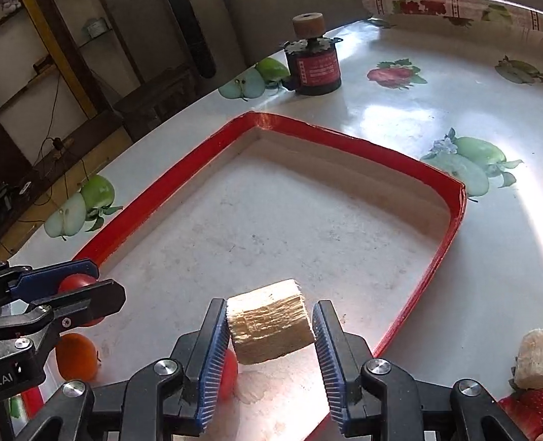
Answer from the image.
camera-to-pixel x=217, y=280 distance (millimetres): 201
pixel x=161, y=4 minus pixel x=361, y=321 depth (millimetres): 1350
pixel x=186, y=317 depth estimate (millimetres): 189
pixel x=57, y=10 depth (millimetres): 1161
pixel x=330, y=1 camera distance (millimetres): 1257
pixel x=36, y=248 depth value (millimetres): 265
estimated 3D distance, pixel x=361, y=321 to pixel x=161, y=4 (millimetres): 2079
